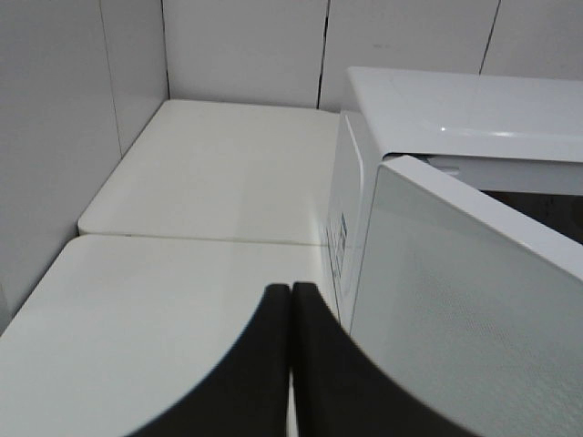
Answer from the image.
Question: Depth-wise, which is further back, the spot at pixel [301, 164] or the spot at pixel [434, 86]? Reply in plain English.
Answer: The spot at pixel [301, 164].

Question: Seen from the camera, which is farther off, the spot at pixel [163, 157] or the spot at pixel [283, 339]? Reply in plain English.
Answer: I think the spot at pixel [163, 157].

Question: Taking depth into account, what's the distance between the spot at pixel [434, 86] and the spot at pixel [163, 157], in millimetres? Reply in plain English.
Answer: ~541 mm

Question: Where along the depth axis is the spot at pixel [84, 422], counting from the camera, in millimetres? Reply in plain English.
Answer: It's roughly 399 mm from the lens.

